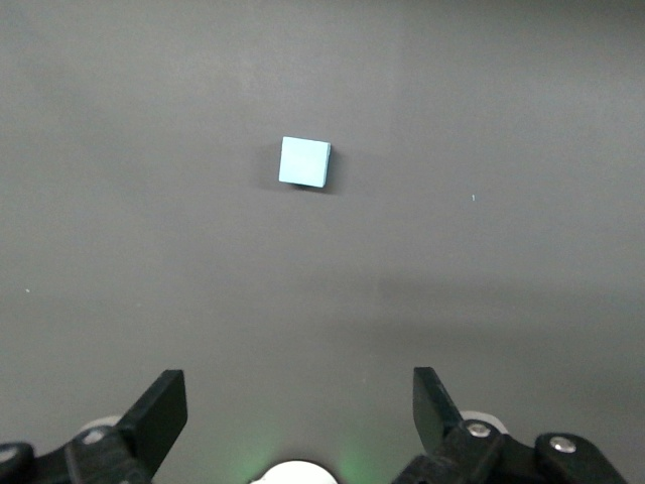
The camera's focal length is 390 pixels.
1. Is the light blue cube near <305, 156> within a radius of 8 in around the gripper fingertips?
no
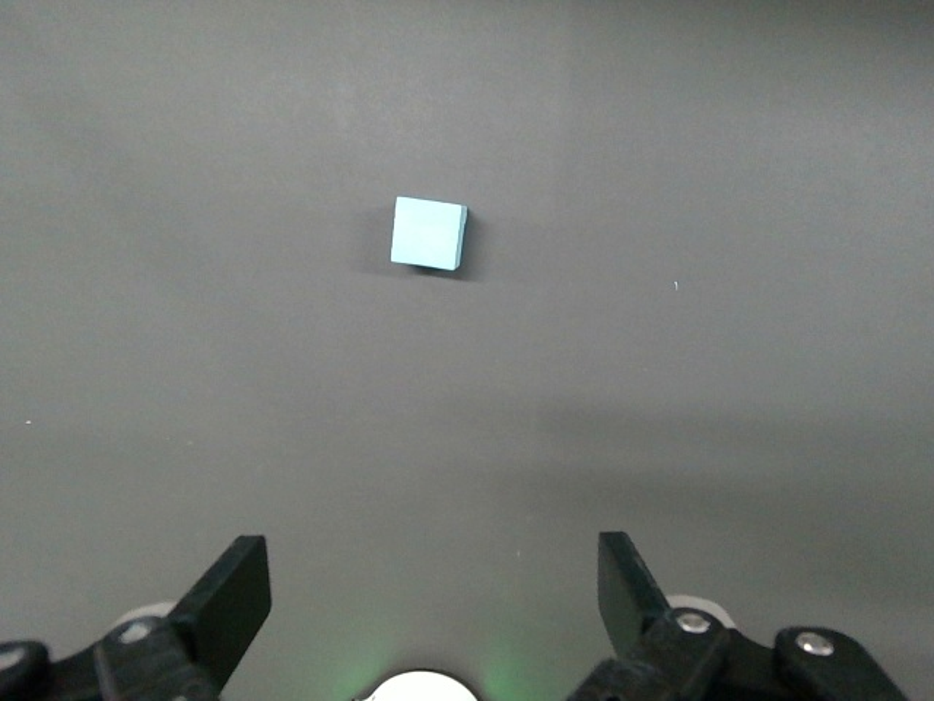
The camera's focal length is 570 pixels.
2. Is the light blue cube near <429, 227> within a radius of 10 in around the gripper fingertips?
no
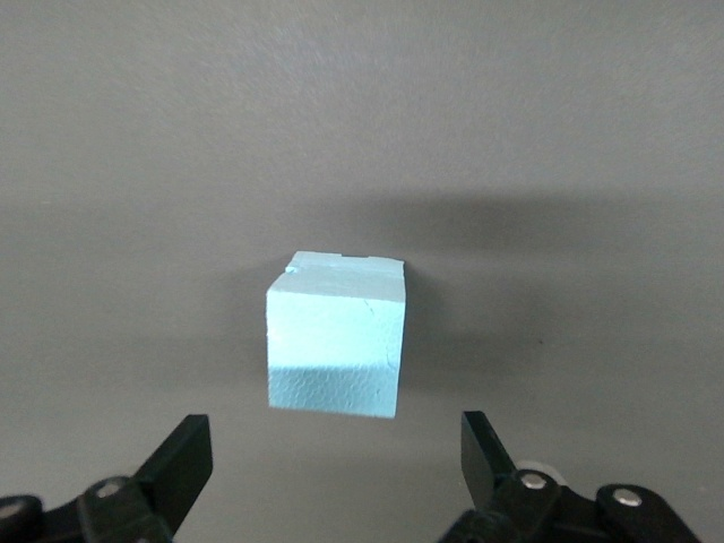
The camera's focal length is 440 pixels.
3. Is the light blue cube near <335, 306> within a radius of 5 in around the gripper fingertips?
yes
